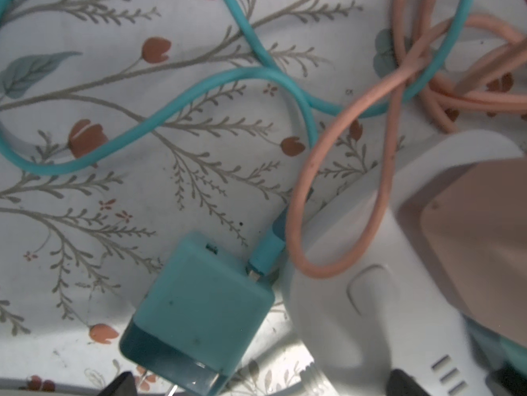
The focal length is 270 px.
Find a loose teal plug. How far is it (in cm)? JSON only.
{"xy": [201, 313], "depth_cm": 9.2}
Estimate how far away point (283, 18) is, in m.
0.103
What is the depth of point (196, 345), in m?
0.094
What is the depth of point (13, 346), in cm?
11.4
